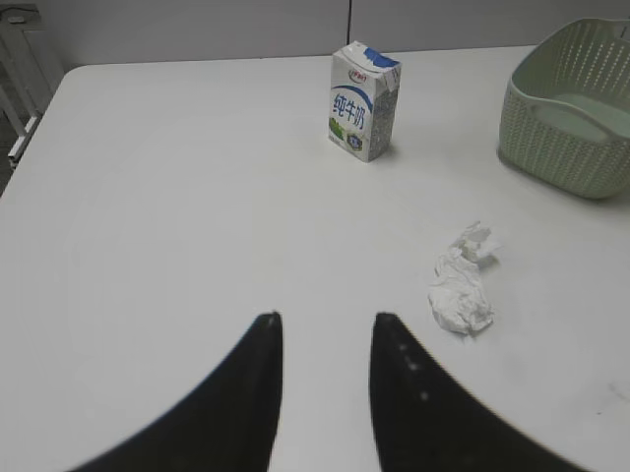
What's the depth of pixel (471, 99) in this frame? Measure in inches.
24 in
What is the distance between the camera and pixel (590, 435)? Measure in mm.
338 mm
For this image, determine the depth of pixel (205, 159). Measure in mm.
530 mm
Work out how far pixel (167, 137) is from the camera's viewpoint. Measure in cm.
56 cm
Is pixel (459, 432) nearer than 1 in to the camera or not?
no
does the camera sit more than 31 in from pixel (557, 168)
no
